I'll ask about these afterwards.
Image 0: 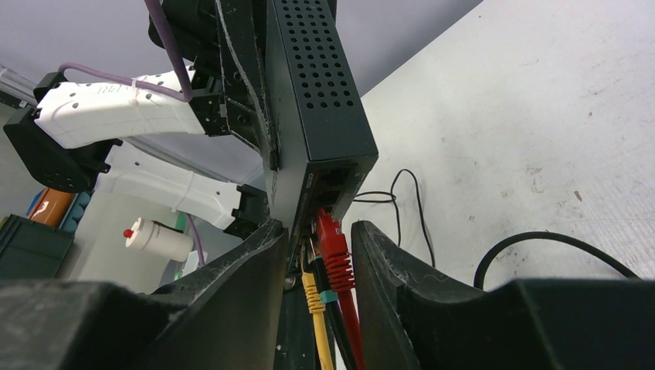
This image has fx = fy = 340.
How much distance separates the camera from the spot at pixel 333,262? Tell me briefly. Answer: Roughly 13.7cm.
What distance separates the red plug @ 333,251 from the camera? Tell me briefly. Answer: The camera is 13.7cm from the red plug @ 333,251.
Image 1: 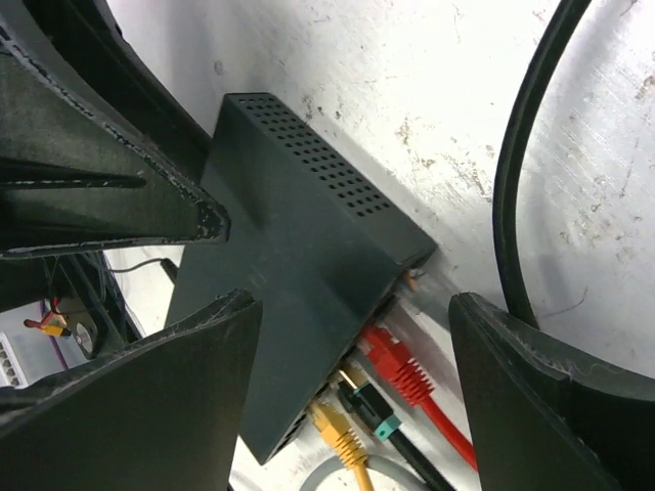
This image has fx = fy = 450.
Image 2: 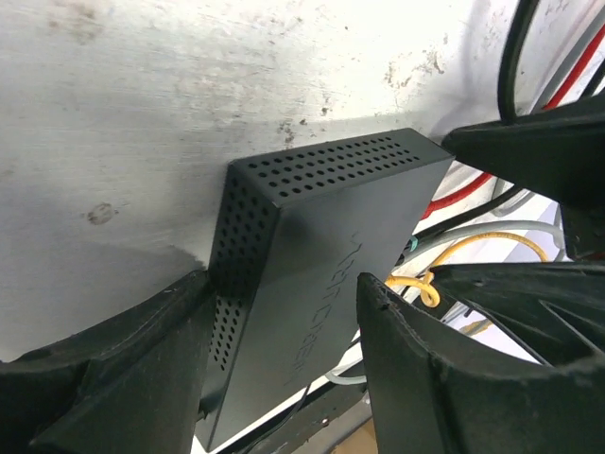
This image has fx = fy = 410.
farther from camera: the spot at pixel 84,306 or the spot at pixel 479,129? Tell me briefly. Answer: That would be the spot at pixel 479,129.
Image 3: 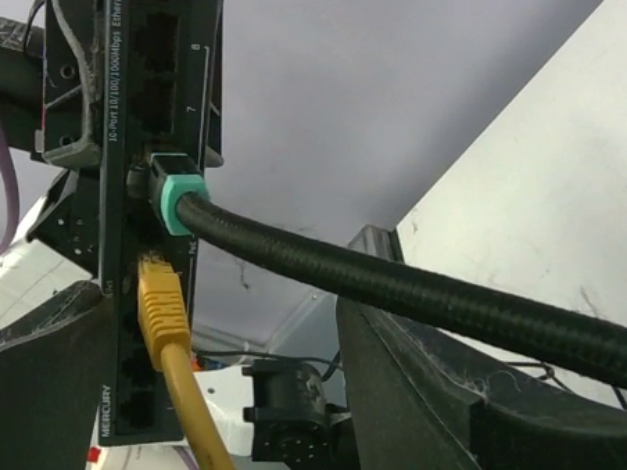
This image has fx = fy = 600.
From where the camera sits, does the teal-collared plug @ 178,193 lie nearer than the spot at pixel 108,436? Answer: yes
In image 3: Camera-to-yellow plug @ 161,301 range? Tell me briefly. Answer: Estimated at 13.9cm.
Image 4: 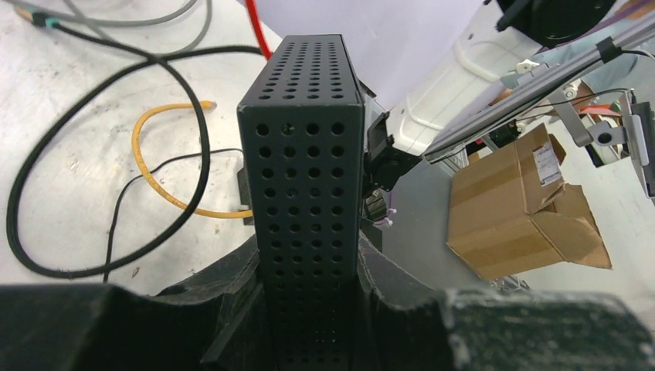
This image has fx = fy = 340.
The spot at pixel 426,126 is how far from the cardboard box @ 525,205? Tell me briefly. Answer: It's about 33.8cm.
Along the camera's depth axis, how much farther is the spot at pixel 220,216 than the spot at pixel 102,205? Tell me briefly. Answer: Estimated 7.3cm.
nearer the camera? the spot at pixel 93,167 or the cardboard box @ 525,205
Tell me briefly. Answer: The spot at pixel 93,167 is nearer.
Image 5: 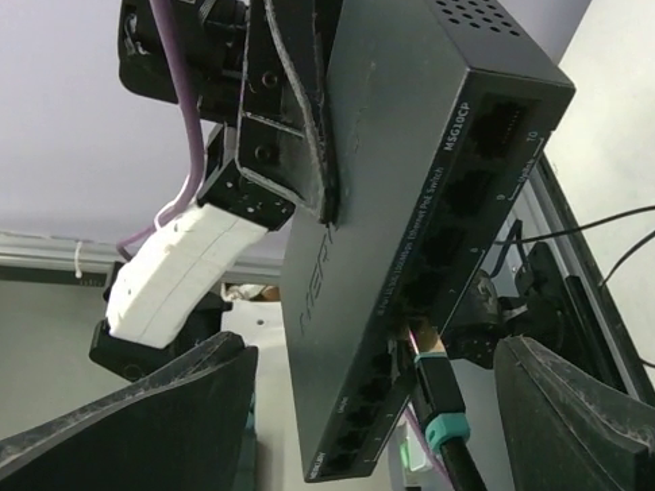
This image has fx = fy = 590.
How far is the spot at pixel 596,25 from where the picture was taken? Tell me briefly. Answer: I'd say 58.0cm.
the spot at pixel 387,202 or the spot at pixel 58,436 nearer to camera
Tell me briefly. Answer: It looks like the spot at pixel 58,436 is nearer.
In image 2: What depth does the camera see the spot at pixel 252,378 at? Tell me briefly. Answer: Its depth is about 17.0cm.
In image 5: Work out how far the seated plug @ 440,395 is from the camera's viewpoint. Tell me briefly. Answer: It's about 13.5cm away.
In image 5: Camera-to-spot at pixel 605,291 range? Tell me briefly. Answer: The camera is 52.3cm from the spot at pixel 605,291.
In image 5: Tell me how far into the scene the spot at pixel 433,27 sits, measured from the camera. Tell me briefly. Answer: The camera is 12.2cm from the spot at pixel 433,27.
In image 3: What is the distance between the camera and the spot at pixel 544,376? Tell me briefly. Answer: The spot at pixel 544,376 sits about 46.6cm away.
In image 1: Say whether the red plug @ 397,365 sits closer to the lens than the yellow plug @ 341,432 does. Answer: yes
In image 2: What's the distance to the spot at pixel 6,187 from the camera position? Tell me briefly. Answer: The depth is 8.4cm.
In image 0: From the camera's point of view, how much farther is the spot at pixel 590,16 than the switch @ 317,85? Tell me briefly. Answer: 28.6cm farther.
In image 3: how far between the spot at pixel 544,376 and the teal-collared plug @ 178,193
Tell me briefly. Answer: Just about 41.2cm.
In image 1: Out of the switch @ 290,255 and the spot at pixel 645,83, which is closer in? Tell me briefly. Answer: The spot at pixel 645,83, by the look of it.
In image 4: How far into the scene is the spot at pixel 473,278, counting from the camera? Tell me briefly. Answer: Roughly 74.8cm.
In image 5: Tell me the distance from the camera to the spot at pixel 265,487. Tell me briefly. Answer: Around 243.8cm.
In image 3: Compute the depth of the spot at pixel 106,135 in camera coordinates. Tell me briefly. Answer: I'd estimate 13.7cm.
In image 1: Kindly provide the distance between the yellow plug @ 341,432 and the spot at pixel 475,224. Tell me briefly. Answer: 11.3cm or so.
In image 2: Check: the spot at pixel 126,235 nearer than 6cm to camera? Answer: no
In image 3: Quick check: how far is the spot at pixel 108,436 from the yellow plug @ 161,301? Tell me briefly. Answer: 5.8cm or so.
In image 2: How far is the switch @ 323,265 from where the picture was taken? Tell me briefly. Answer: Its depth is about 15.1cm.
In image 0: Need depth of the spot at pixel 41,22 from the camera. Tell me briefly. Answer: Depth: 57.7cm.
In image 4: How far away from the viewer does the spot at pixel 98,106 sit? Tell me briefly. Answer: Somewhere near 35.9cm.
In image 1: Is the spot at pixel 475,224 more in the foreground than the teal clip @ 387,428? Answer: yes
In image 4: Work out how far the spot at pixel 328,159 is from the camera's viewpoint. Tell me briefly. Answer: Its depth is about 7.3cm.
